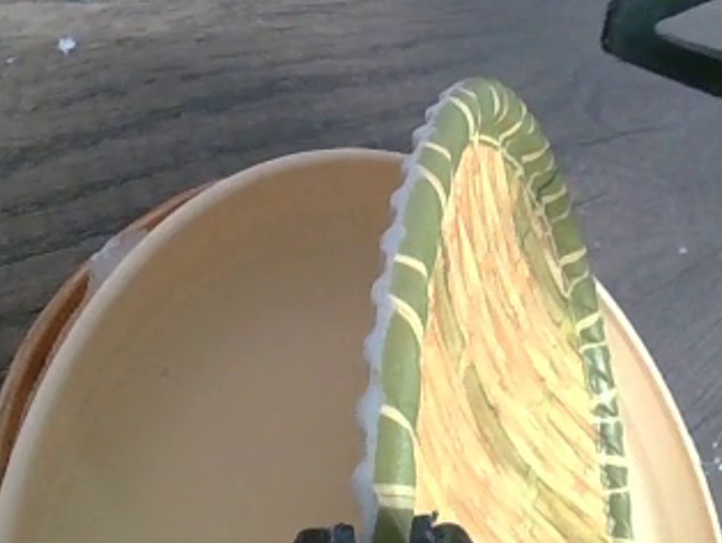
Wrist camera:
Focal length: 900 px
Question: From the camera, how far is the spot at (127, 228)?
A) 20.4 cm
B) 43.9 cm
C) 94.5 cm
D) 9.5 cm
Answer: A

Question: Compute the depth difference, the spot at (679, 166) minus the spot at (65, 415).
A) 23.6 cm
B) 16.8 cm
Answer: A

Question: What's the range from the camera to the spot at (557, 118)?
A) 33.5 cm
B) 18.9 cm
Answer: A

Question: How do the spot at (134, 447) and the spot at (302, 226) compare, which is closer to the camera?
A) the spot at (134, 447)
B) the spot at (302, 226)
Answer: A

